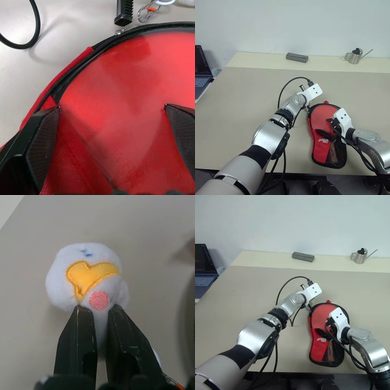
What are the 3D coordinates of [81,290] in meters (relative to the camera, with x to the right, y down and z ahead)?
(-0.008, -0.001, 0.089)

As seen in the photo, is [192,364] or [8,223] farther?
[8,223]

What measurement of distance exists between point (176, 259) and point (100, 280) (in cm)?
6.8

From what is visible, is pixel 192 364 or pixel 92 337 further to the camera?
pixel 192 364

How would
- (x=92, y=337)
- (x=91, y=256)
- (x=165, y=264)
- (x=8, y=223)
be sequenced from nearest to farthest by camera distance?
(x=92, y=337), (x=91, y=256), (x=165, y=264), (x=8, y=223)

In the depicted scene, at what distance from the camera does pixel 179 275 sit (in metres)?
0.121

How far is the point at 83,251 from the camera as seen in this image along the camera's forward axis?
0.102m

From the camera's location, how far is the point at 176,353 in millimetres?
105

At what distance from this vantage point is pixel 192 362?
0.101 metres

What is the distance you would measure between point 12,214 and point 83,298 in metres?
0.264

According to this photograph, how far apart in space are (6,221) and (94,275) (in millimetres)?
263

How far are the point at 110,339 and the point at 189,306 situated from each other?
63 millimetres

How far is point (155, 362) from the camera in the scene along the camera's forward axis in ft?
0.209

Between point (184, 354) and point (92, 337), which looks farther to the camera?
point (184, 354)

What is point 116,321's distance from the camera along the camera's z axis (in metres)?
0.076

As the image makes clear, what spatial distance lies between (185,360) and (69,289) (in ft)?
0.253

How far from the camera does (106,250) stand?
0.347ft

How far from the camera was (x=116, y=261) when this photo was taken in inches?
4.13

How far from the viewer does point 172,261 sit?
12.7 centimetres

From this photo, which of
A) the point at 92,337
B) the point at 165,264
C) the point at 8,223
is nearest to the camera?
the point at 92,337

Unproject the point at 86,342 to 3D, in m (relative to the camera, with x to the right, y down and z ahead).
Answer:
(-0.004, 0.019, 0.065)

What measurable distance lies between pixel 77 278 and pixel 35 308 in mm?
89

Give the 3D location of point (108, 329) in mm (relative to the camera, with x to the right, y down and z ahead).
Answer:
(5, 17, 79)
